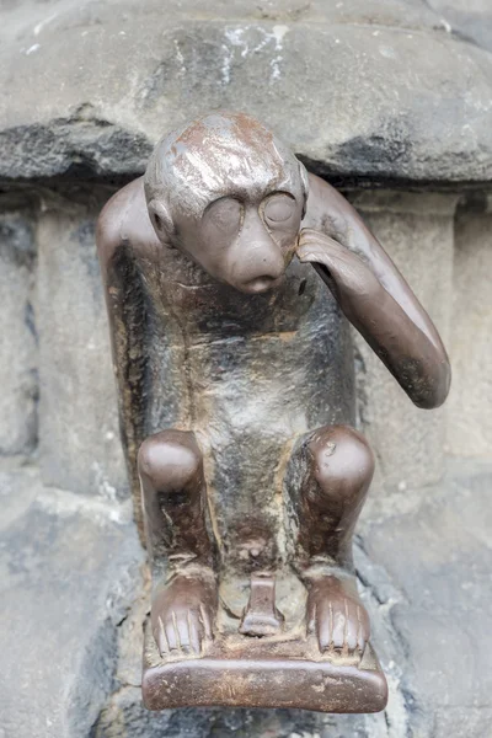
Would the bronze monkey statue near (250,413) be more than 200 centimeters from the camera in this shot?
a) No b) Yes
a)

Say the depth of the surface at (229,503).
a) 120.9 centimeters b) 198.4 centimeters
a)

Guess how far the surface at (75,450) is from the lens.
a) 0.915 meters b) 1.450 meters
b)

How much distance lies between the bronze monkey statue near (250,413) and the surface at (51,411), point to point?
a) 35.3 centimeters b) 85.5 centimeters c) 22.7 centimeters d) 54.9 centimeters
a)

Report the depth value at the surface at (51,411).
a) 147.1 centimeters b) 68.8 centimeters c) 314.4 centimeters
a)

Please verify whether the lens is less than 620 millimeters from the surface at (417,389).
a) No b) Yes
a)

